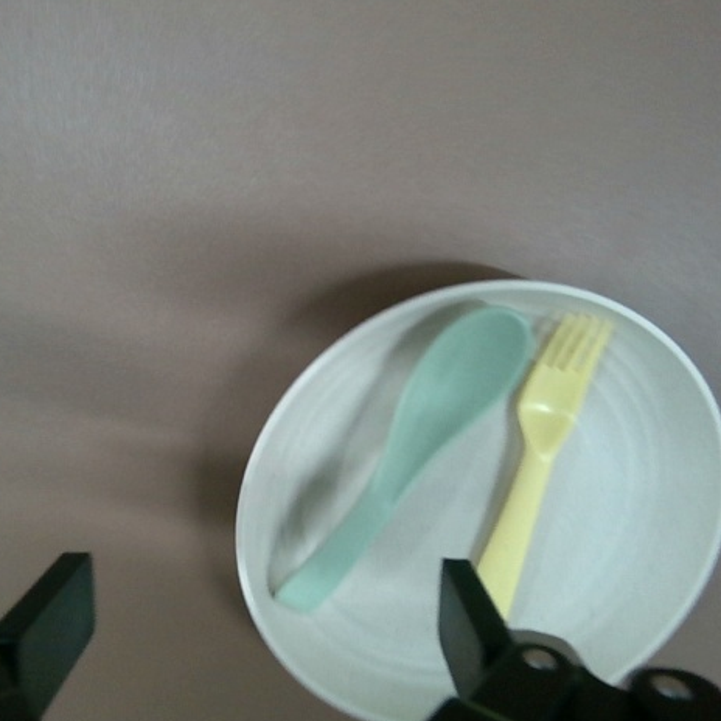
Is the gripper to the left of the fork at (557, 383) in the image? yes
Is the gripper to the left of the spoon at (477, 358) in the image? yes
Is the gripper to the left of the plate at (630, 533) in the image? yes
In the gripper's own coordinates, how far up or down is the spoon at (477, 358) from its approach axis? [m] up 0.059 m
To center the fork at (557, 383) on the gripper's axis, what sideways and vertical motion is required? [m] right 0.113 m and up 0.048 m
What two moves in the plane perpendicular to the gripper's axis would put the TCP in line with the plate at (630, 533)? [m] right 0.159 m and down 0.024 m
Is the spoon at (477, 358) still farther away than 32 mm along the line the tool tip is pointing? yes
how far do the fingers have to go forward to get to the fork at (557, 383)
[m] 0.085 m
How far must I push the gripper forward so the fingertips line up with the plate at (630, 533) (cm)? 10.7 cm
